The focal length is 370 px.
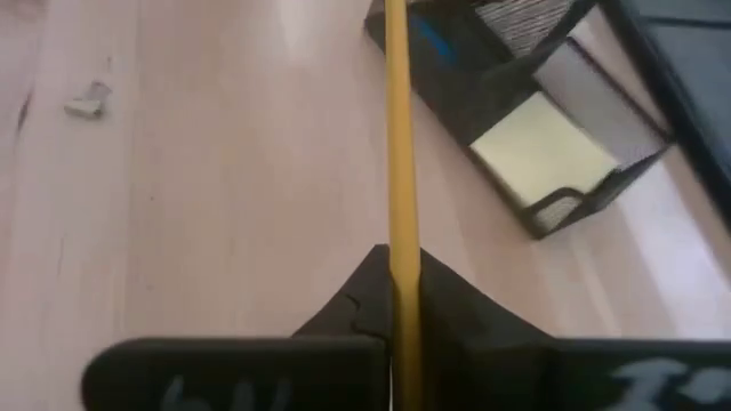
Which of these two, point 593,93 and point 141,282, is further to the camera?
point 593,93

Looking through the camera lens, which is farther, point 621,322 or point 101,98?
point 621,322

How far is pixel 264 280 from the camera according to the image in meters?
0.194

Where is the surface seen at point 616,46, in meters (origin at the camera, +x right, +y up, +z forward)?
(0.249, 0.154, 0.363)

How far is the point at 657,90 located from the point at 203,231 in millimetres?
400

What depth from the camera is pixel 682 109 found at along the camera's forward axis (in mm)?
322

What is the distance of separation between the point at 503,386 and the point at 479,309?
0.021m

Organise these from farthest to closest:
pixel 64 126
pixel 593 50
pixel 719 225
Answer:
pixel 593 50 > pixel 719 225 > pixel 64 126

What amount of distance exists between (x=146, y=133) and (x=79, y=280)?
0.085 meters

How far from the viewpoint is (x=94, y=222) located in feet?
0.604

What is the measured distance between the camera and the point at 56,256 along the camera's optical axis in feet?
0.571

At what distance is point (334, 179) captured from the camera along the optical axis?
0.228 meters

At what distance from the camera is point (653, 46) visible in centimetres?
35.0

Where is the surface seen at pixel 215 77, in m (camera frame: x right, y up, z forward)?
(-0.095, 0.080, 0.235)

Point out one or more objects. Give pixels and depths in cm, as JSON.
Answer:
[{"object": "small scrap", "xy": [88, 102], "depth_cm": 20.4}, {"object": "black organizer", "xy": [548, 103], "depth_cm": 27.4}, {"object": "yellow pencil", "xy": [395, 136], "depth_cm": 10.4}]

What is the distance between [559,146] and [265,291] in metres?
0.219

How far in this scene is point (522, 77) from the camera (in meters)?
0.267

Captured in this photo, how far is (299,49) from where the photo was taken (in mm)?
262
